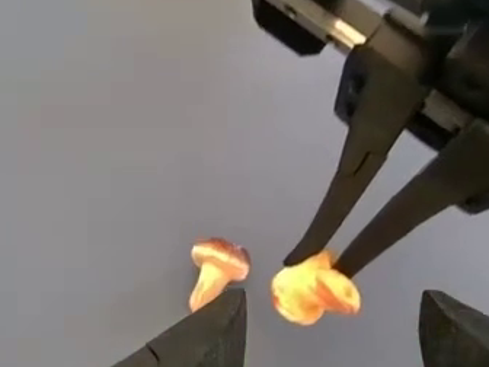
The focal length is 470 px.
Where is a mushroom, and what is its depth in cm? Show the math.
Position in the image: (220, 257)
Endpoints: (199, 274), (245, 275)
Apparent size = √((245 - 199)² + (275 - 274)²) = 46 px
True size ≈ 2.2 cm
Distance = focal length × true size / apparent size = 470 × 2.2 / 46 = 22.5 cm
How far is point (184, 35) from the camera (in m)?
0.35
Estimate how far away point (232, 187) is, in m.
0.28
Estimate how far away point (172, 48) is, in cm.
34.0
